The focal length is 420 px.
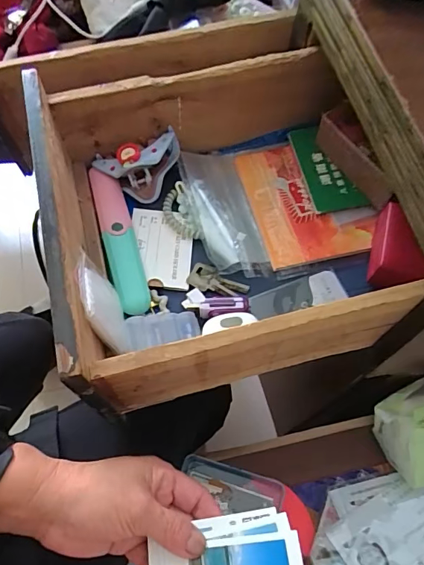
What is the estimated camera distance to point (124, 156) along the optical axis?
42.5 cm

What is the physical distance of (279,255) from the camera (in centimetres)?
40.3

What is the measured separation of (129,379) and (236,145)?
29.2 centimetres

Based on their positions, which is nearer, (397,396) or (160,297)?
(160,297)

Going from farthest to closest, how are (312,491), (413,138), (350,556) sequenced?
(312,491) → (350,556) → (413,138)

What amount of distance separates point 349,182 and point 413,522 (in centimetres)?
33.9

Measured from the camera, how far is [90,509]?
22.6 centimetres

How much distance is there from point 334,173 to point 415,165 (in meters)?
0.15

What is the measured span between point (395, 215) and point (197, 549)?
31.9 centimetres

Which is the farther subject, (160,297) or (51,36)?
(51,36)

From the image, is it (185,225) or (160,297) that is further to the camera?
(185,225)

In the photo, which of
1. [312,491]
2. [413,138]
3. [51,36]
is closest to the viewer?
[413,138]

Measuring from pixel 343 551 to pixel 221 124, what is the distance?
435 millimetres

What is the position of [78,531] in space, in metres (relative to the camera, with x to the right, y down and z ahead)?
(-0.078, 0.146, 0.227)

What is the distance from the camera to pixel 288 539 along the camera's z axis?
23.5cm

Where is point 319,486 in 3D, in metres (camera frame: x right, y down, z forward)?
(0.113, 0.214, 0.417)

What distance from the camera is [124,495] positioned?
234 millimetres

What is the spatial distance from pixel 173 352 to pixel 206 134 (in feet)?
0.88

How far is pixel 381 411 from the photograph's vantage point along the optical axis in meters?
0.44

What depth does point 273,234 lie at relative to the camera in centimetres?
41.7

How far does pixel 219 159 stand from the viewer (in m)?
0.47

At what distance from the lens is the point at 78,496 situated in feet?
0.75

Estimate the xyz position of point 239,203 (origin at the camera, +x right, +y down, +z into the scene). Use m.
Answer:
(0.027, -0.076, 0.433)
